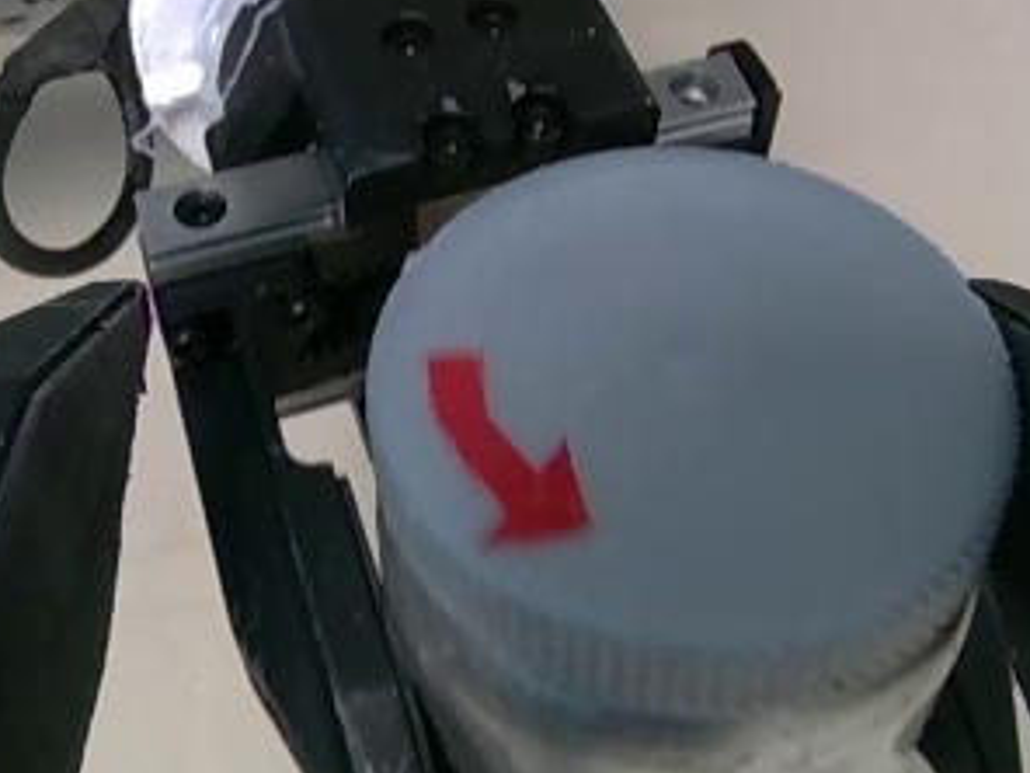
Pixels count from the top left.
**Question:** Suppose the picture is shown in a mirror. Does the small grey round cap at [701, 426] then appear on the right?
**Answer:** no

**Question:** Which side of the red arrow, left or right in the camera view, faces away from the small grey round cap at [701, 426]?
**Answer:** left

